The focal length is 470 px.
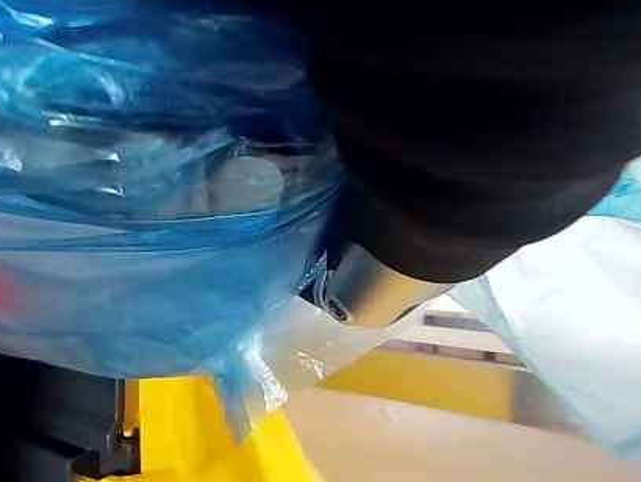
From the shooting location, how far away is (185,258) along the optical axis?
95 millimetres

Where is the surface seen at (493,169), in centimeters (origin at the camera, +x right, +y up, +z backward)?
(2.1, 0.9, -6.2)

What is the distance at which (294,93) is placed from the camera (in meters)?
0.081

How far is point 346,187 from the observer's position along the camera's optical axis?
0.273 feet

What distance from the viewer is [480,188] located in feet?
0.221

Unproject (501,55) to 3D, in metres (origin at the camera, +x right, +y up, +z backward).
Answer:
(0.018, 0.018, -0.050)

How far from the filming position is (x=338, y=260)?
0.094 m

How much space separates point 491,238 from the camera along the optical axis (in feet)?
0.253

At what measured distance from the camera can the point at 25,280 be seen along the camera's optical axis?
0.338 ft

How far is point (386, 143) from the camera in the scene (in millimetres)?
66

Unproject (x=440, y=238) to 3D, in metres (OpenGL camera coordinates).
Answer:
(0.019, 0.000, -0.079)

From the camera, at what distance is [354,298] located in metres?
0.098
